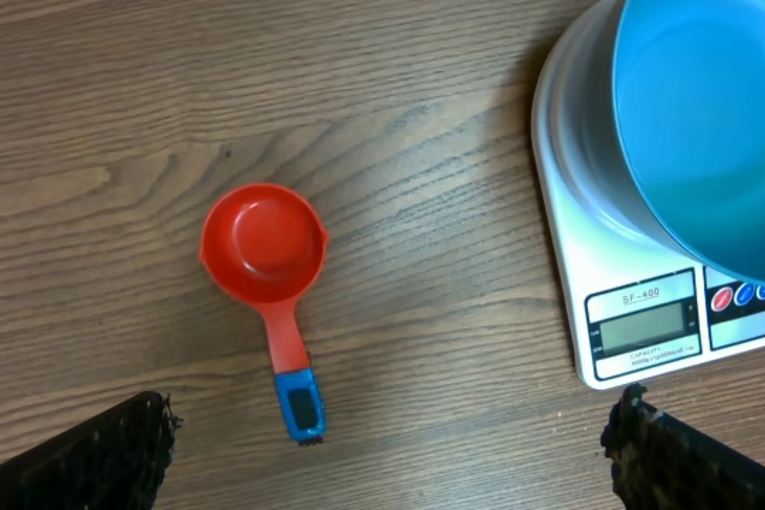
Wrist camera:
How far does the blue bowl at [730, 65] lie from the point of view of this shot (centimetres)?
23.6 cm
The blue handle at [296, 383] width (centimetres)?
2.3 cm
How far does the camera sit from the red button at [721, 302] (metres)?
0.270 m
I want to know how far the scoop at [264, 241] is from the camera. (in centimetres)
26.2 cm
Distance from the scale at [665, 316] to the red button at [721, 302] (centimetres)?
3.6 cm
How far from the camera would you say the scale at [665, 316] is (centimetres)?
26.8 cm
